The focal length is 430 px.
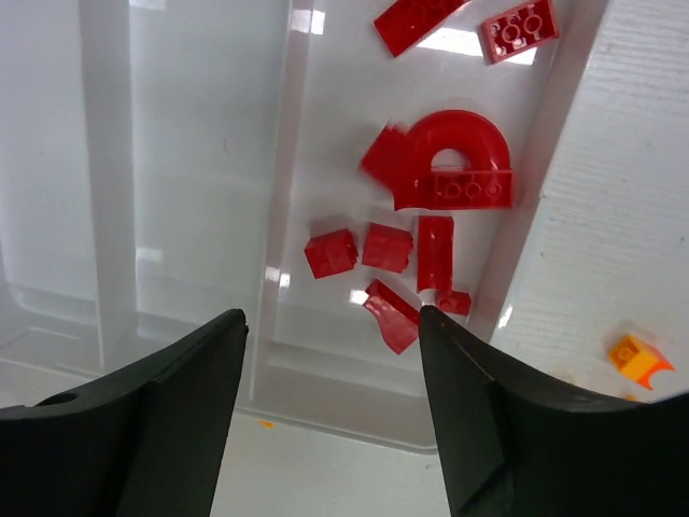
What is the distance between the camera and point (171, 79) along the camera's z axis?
18.9 cm

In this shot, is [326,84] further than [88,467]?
Yes

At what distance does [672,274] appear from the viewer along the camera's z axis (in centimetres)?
19.9

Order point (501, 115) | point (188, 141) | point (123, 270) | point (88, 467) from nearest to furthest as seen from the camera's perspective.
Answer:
point (88, 467)
point (501, 115)
point (188, 141)
point (123, 270)

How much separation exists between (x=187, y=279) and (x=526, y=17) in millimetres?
198

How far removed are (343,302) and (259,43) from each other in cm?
12.7

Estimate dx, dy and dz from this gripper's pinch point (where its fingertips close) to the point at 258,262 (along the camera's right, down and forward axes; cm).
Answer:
(-4.0, -1.9, 7.1)

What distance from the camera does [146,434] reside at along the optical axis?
3.03 inches

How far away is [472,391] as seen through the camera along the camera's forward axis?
0.087 meters

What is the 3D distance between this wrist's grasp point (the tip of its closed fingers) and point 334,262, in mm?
54

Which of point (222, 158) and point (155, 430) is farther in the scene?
point (222, 158)

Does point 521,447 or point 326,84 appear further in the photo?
point 326,84

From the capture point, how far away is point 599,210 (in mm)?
191

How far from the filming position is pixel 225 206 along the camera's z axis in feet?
0.688

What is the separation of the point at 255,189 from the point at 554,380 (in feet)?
0.521

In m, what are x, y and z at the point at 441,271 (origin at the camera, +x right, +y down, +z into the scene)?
(0.044, 0.005, 0.196)

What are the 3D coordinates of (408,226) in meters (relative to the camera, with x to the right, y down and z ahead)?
(0.029, -0.017, 0.202)

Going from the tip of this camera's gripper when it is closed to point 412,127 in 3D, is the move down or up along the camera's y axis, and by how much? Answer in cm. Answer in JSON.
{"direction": "up", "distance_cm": 7.7}

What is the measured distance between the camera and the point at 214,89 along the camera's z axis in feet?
0.619

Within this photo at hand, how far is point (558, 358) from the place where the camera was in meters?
0.224

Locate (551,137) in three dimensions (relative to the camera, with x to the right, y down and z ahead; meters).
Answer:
(0.078, -0.047, 0.160)

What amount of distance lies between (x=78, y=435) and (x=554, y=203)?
0.195 metres

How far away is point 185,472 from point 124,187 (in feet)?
0.536

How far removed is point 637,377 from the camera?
205 mm

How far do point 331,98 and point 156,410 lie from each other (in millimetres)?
147

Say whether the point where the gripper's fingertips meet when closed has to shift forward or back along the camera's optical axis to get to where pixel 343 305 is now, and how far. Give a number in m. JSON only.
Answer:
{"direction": "forward", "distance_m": 0.075}

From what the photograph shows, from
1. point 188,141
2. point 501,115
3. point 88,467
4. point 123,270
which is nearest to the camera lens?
point 88,467
